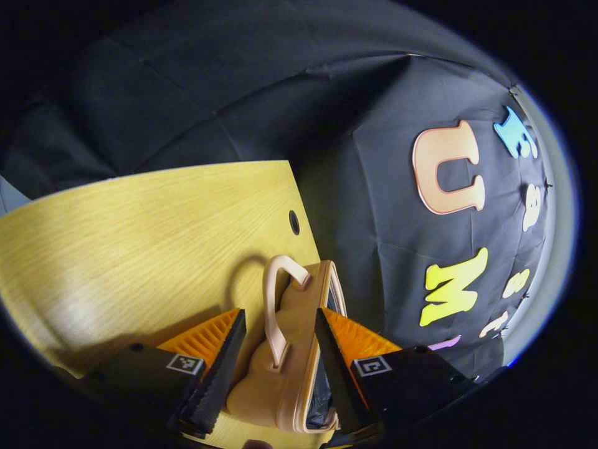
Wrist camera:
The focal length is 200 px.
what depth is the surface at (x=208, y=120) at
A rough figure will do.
about 36 centimeters
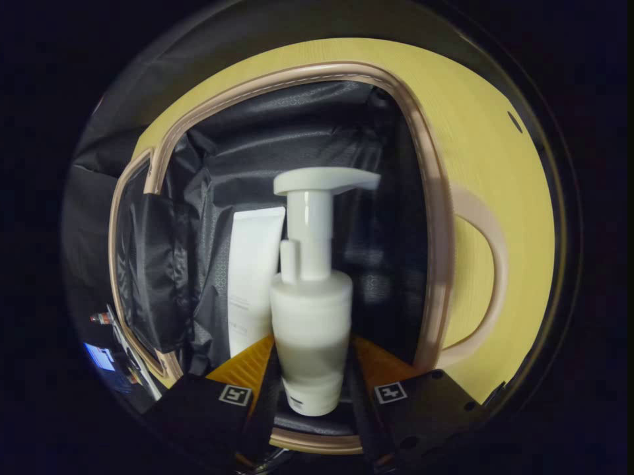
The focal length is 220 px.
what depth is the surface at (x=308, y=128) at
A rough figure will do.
about 18 centimeters
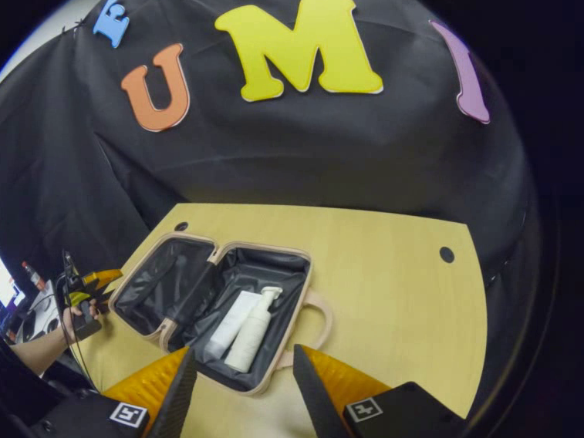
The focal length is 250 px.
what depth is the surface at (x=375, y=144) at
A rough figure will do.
about 64 centimeters
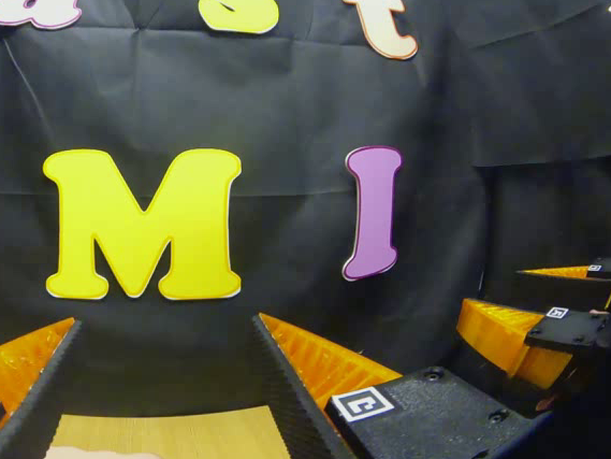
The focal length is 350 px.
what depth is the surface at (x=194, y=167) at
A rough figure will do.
about 52 centimeters
